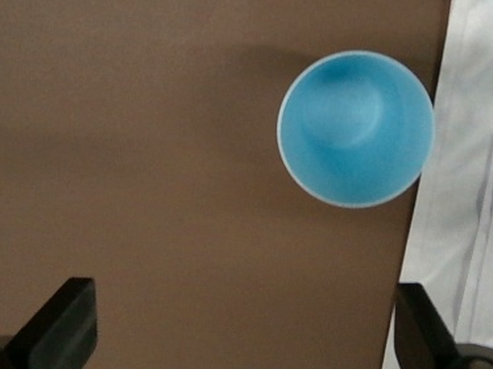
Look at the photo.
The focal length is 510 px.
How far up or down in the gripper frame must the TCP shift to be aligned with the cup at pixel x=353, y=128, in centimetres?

3.7 up

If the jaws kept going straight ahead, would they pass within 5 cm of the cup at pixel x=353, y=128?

No.

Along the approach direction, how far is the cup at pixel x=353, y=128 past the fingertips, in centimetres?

16.9

